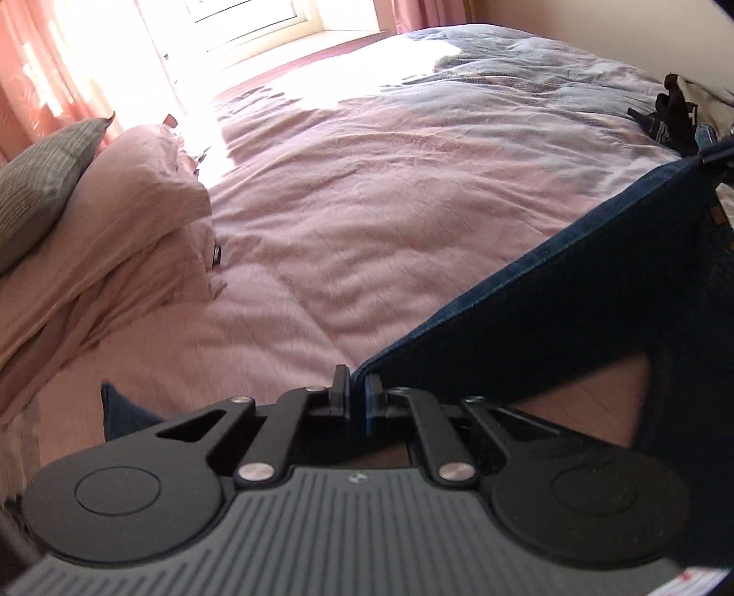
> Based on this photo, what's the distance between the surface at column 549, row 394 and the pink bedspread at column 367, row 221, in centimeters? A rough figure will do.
Roughly 29 cm in a straight line.
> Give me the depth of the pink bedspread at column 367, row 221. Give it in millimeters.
It's 418 mm away.
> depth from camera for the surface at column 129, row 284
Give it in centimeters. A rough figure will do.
41 cm or so.
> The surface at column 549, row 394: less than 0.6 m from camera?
yes
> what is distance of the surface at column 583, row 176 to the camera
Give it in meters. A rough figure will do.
0.40 m.
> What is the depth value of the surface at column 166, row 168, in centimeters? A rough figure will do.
I'd estimate 43 cm.
